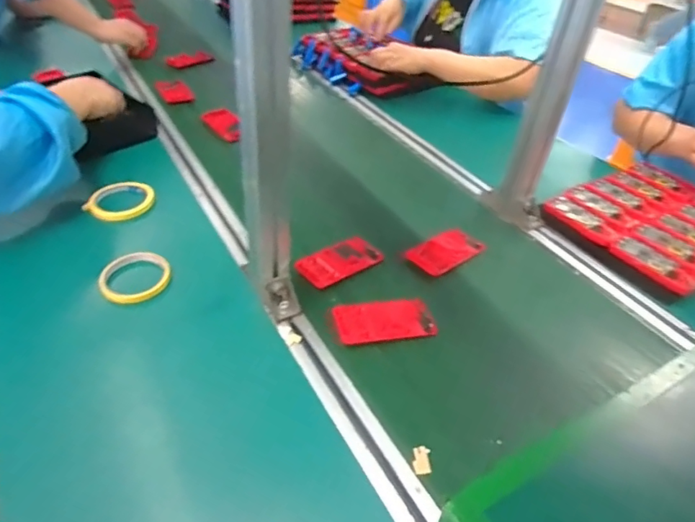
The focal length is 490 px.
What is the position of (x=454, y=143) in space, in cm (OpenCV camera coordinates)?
(26.9, -29.2, 124.0)

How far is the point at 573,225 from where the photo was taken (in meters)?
0.78

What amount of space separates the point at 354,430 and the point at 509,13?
3.338ft

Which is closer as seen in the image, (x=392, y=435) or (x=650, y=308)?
(x=392, y=435)

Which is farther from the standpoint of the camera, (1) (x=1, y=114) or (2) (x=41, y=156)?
(2) (x=41, y=156)

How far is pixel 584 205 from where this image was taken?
0.80 metres

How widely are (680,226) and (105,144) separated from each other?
0.98 meters

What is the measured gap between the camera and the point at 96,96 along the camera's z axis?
805 millimetres

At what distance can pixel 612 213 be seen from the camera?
2.633 feet

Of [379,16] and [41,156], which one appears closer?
[41,156]

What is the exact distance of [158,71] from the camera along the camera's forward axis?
124.0cm

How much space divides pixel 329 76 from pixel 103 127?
55.7cm

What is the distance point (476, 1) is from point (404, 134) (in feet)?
1.34

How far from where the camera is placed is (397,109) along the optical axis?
1.16 meters

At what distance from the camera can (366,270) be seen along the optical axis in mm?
690

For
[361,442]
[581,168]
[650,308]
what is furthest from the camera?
[581,168]

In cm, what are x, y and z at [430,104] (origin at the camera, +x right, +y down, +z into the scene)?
(19.8, -37.2, 118.3)

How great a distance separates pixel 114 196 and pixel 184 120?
375mm

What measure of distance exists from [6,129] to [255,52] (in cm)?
39.5

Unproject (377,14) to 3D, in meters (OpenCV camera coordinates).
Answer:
(0.072, -0.604, 1.211)

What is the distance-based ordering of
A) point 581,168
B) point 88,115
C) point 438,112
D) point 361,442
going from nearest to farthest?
point 361,442
point 88,115
point 581,168
point 438,112

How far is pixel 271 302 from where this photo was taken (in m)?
0.62

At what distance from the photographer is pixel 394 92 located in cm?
112.3
